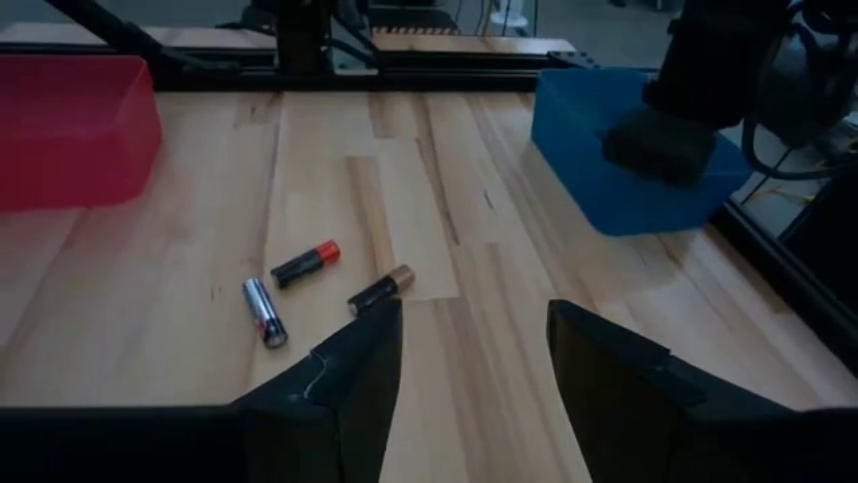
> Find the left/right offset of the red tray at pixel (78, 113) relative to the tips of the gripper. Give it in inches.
12.7 in to the left.
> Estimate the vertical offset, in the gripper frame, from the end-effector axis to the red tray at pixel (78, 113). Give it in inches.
1.2 in up.
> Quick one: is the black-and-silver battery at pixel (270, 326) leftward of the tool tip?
Yes.
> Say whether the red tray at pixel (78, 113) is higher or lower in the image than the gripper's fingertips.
Higher.
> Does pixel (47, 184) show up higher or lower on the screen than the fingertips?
Higher.
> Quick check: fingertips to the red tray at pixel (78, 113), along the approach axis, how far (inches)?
11.7 in.
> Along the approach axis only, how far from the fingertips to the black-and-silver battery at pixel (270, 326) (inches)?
5.1 in.
